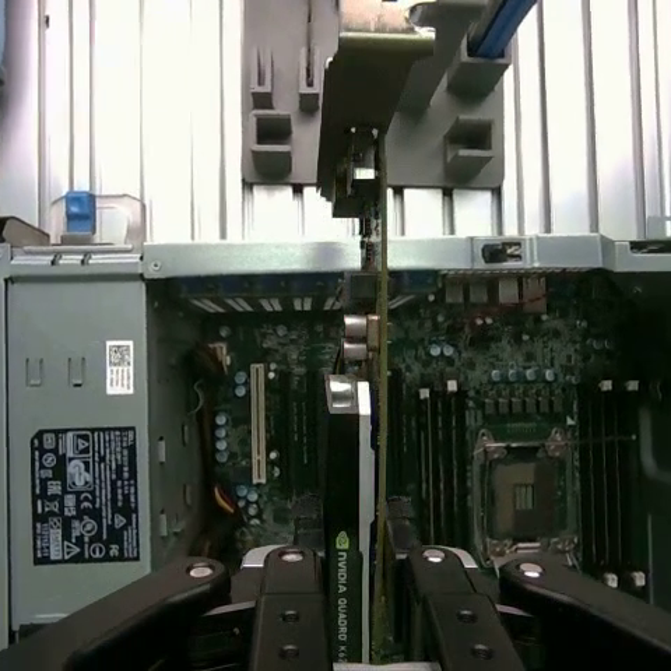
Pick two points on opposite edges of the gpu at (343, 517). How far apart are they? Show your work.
Real size: about 1.2 cm
Edges: (323, 517), (372, 517)
Apparent size = 372 - 323 = 49 px
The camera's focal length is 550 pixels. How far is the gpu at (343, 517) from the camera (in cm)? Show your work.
Depth = focal length * real size / apparent size = 550 * 1.2 / 49 = 13.5 cm
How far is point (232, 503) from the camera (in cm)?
36.7
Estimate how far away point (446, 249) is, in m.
0.267
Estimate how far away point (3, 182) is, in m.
0.430
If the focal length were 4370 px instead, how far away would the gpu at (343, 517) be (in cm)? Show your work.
Depth = focal length * real size / apparent size = 4370 * 1.2 / 49 = 107.0 cm
